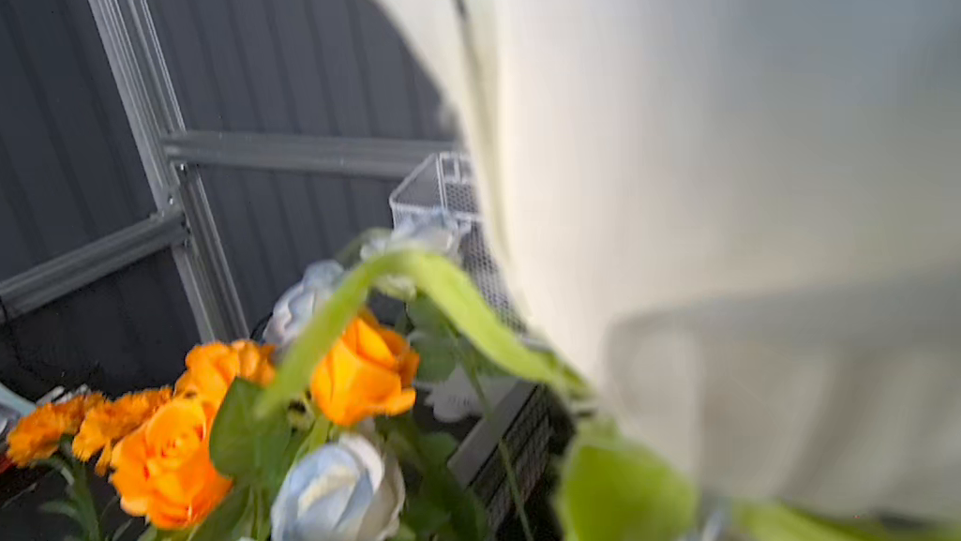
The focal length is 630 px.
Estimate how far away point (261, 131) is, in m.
0.73
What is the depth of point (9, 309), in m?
0.65
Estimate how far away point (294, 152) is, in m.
0.70
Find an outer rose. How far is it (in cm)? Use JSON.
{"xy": [168, 483], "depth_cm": 32.3}
